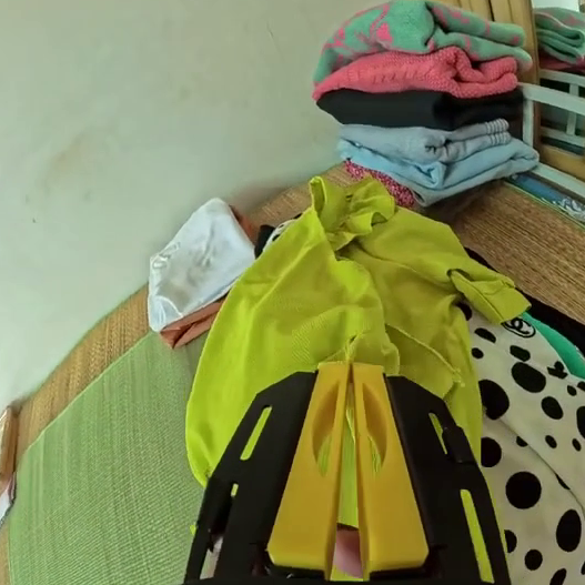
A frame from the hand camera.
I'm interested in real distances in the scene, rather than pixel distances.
Checking: how far is the spot at pixel (253, 133) from the spot at pixel (148, 221)?
Approx. 15.0 in.
Can you tell if the spot at pixel (253, 133) is closer to the camera than the spot at pixel (557, 173)?
No.
Which of the spot at pixel (445, 218) and the spot at pixel (122, 381) is the camera farther from?
The spot at pixel (122, 381).
Distance of the spot at pixel (148, 221) from the lens?
Approx. 34.8 in.
What's the distance from my viewpoint to the spot at pixel (148, 246)?
Approx. 36.0 in.
dist the spot at pixel (122, 381) to the spot at pixel (235, 264)?
Approx. 15.4 in.
